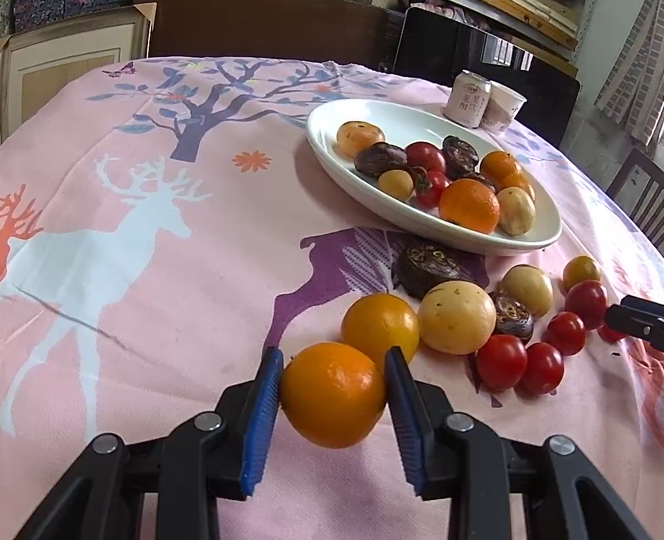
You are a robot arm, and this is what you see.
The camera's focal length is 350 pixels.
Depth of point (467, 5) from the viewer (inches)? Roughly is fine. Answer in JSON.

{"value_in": 40}

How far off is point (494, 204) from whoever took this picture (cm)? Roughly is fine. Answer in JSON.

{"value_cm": 23}

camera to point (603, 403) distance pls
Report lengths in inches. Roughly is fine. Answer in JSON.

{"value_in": 7}

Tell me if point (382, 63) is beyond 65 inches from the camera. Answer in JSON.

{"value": false}

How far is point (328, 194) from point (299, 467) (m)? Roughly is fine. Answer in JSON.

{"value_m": 0.20}

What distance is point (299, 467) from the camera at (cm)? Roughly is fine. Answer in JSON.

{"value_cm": 13}

